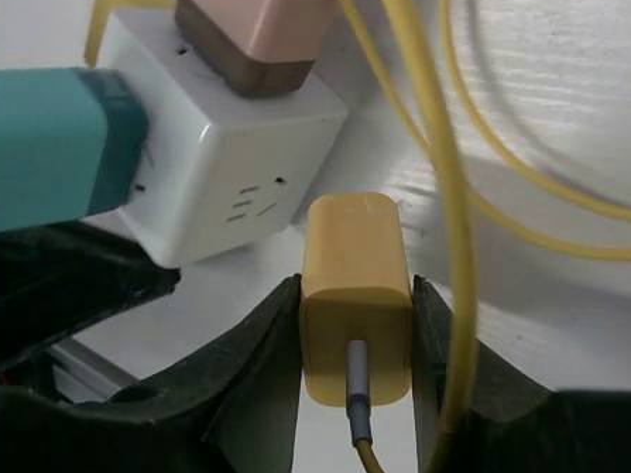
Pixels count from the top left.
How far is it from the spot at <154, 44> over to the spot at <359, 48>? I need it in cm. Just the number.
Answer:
6.4
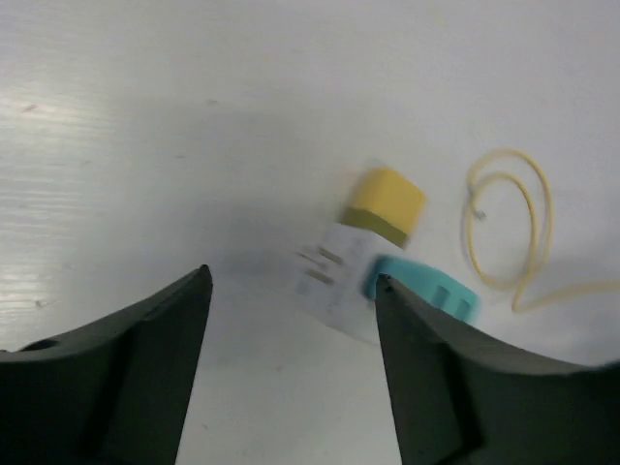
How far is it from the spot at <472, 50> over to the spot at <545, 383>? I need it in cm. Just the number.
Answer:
32.1
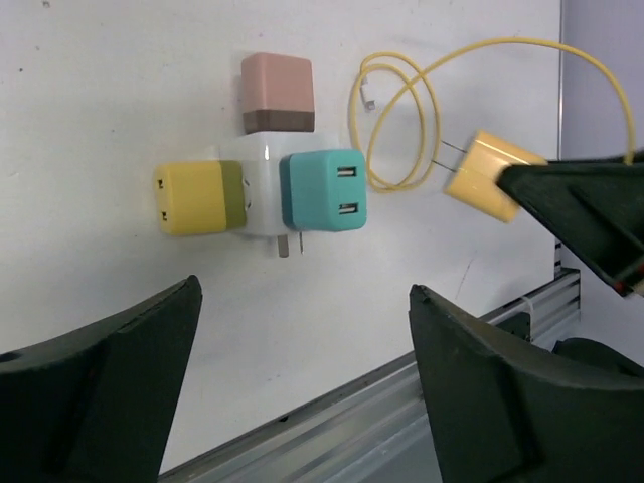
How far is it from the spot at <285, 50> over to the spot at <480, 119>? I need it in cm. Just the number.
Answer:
25.9
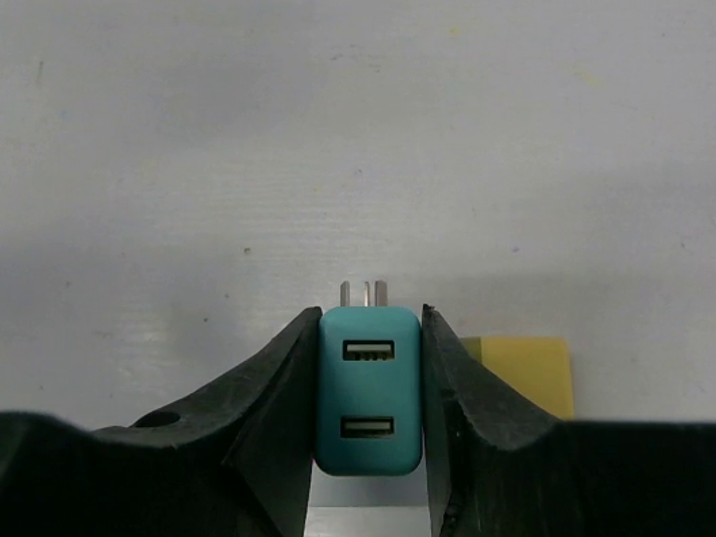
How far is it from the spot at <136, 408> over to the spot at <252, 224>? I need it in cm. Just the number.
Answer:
9.0
